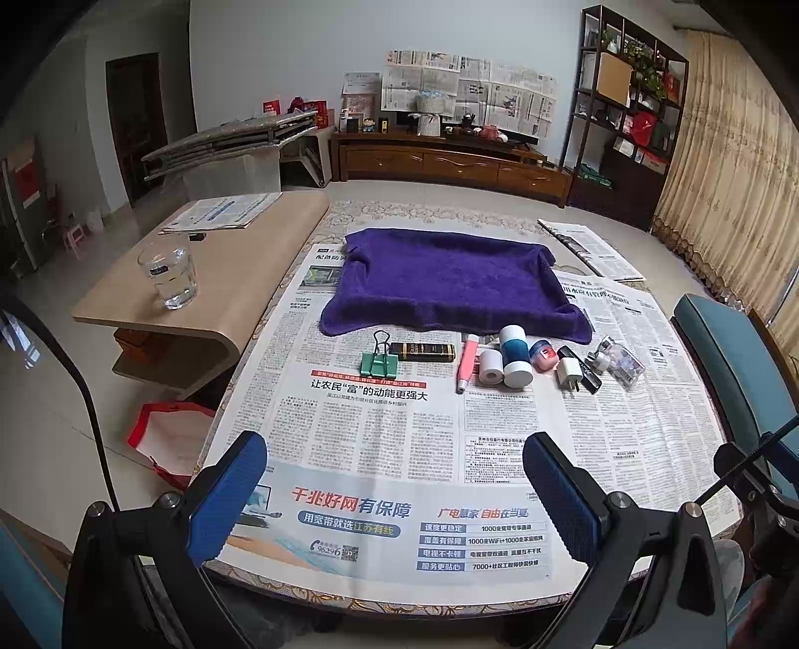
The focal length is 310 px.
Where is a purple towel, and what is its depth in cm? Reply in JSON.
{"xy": [409, 278], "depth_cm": 48.1}
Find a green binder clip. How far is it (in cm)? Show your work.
Pixel: (378, 363)
Edges: (364, 352), (398, 356)
Span in the image = √((398 − 364)² + (356 − 352)²) = 34 px
Real span ≈ 4.0 cm
Depth = focal length × real span ÷ span in the image = 310 × 4.0 ÷ 34 = 36.5 cm
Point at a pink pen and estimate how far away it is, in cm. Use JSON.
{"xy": [470, 348], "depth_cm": 37.6}
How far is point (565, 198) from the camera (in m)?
1.96
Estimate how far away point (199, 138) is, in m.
1.01
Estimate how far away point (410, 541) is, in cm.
23.3
